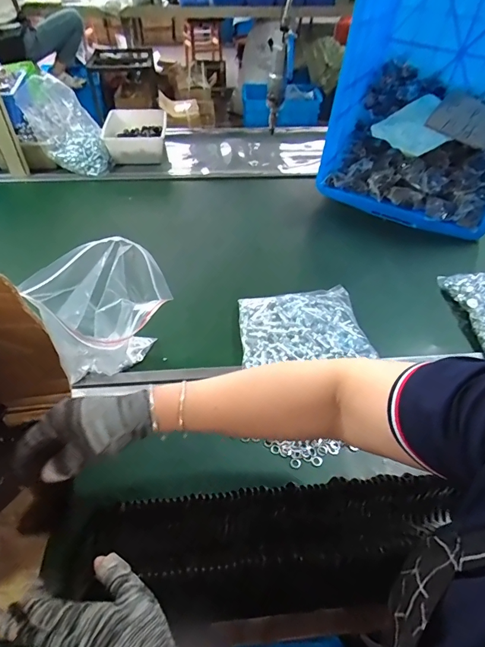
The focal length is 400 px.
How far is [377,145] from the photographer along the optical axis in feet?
2.940

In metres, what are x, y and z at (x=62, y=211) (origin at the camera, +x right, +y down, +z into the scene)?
(-0.462, -0.287, 1.032)

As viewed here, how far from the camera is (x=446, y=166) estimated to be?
90.0cm

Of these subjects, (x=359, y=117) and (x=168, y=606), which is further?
(x=359, y=117)

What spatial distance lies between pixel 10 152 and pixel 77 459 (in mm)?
872

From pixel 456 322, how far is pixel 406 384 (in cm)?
45.3

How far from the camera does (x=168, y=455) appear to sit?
0.483 metres

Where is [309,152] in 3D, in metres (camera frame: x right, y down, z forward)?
(0.175, -0.446, 1.054)

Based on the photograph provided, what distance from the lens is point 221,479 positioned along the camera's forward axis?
0.485 m

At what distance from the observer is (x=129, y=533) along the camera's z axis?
1.332 feet

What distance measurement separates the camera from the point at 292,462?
503 mm

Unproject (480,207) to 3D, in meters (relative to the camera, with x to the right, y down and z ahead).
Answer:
(0.513, -0.250, 0.867)

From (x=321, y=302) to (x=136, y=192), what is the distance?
0.598 metres

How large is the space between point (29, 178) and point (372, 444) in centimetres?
99.3

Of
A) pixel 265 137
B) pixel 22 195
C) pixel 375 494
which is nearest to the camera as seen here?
pixel 375 494

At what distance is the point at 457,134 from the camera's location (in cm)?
87.9

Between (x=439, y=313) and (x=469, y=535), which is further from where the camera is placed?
(x=439, y=313)

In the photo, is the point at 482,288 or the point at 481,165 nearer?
the point at 482,288

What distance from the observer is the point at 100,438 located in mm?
368

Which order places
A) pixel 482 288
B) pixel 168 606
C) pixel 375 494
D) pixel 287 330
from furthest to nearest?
pixel 482 288 > pixel 287 330 > pixel 375 494 > pixel 168 606

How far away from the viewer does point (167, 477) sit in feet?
1.552

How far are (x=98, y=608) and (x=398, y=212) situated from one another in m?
0.888

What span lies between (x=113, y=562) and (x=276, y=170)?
0.993 meters
